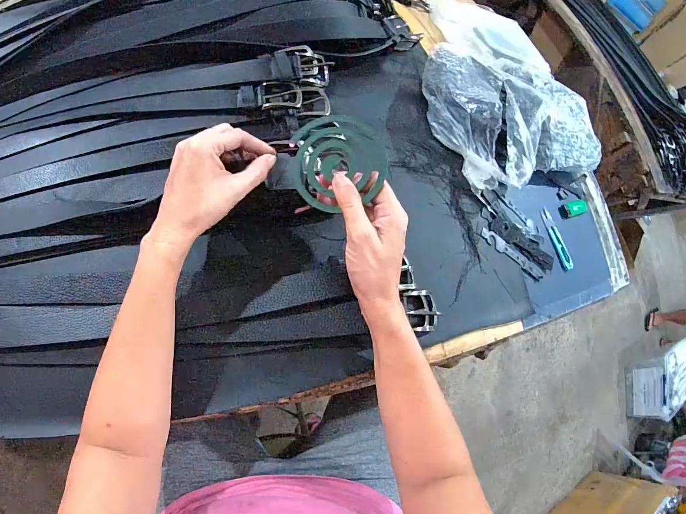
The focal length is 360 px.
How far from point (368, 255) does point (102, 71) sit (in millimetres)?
393

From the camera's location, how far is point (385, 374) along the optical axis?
32.1 centimetres

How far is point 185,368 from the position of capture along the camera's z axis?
315 millimetres

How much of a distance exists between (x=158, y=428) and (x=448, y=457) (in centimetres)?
27.4

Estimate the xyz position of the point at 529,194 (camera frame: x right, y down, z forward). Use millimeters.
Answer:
(302, -103, 522)

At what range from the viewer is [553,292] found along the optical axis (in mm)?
483

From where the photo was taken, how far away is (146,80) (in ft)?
1.176

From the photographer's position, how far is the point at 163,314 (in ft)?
0.867

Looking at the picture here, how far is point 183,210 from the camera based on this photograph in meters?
0.263

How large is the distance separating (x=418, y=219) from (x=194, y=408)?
1.090 ft

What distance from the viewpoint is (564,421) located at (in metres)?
1.339

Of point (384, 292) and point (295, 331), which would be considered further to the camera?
point (295, 331)

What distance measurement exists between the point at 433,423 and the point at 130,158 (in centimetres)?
42.6

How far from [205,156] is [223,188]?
0.100ft

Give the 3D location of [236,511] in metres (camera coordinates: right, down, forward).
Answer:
(-0.092, 0.246, 0.275)

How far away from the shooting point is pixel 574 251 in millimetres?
523

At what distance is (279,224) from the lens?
0.377m

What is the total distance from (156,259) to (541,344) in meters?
1.585

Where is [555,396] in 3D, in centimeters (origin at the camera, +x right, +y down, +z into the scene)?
(98.7, 58.5, 134.0)

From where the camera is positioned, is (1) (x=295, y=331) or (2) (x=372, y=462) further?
(2) (x=372, y=462)
